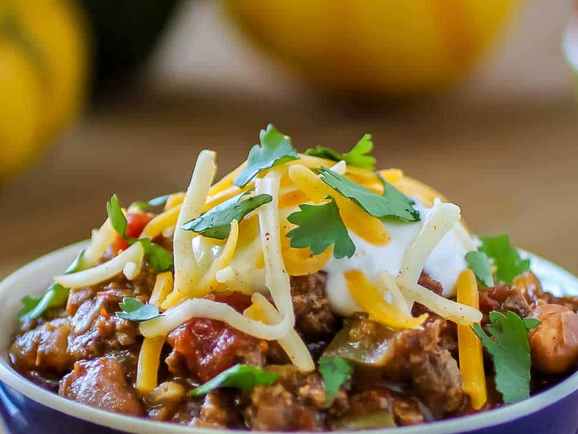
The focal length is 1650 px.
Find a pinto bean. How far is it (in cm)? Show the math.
Pixel: (557, 339)
Edges: (556, 374), (559, 304)
Apparent size = √((559 - 556)² + (374 - 304)²) = 70 px
Actual size ≈ 1.3 cm
Depth = focal length · actual size / apparent size = 1650 · 1.3 / 70 = 30.6 cm
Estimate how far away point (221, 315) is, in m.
0.29
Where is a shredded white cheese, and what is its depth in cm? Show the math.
Pixel: (215, 314)
Edges: (144, 321), (290, 324)
Apparent size = √((290 - 144)² + (324 - 321)²) = 146 px
Actual size ≈ 2.6 cm
Depth = focal length · actual size / apparent size = 1650 · 2.6 / 146 = 29.4 cm
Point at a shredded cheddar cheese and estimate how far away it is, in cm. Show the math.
Pixel: (470, 344)
Edges: (466, 269), (476, 410)
Apparent size = √((476 - 466)² + (410 - 269)²) = 141 px
Actual size ≈ 2.6 cm
Depth = focal length · actual size / apparent size = 1650 · 2.6 / 141 = 30.4 cm
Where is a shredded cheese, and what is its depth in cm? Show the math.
Pixel: (274, 247)
Edges: (265, 176), (286, 327)
Apparent size = √((286 - 265)² + (327 - 176)²) = 152 px
Actual size ≈ 2.8 cm
Depth = focal length · actual size / apparent size = 1650 · 2.8 / 152 = 30.4 cm
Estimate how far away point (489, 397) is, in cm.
30.4
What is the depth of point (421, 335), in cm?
29.7
